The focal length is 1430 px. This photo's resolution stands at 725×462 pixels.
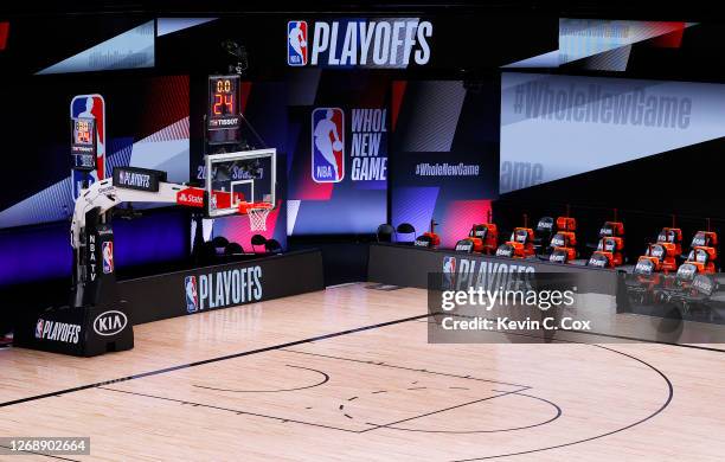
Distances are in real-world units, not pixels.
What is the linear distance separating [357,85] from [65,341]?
11350 millimetres

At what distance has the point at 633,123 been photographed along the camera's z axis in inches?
1123

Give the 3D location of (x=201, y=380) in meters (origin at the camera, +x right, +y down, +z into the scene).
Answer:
(-2.24, 2.09, 19.88)

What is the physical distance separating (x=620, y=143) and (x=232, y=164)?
30.1ft

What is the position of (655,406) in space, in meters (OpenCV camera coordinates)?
(3.82, 2.29, 18.58)

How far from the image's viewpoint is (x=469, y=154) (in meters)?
30.8

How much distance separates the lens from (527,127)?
30.5 metres

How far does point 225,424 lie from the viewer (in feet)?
57.6

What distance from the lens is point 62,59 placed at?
25.0 metres

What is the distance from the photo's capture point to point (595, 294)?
24.8 m

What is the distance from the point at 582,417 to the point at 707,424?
5.08 feet

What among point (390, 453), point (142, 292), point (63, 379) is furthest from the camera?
point (142, 292)

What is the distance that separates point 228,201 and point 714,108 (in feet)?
32.9

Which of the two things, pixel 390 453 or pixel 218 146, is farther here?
pixel 218 146

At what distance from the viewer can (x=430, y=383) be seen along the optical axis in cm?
1986

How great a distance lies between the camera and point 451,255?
1043 inches

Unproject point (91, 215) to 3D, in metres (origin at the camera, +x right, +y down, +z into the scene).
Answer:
(-4.07, -0.24, 21.45)

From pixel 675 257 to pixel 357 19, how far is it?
766 centimetres

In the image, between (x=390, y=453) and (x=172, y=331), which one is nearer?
(x=390, y=453)

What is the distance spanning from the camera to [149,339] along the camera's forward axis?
2252 centimetres

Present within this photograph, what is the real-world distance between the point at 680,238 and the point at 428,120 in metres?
6.43

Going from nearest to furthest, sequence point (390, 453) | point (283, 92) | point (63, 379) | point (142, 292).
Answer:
point (390, 453), point (63, 379), point (142, 292), point (283, 92)

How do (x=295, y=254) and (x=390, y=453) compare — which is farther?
(x=295, y=254)
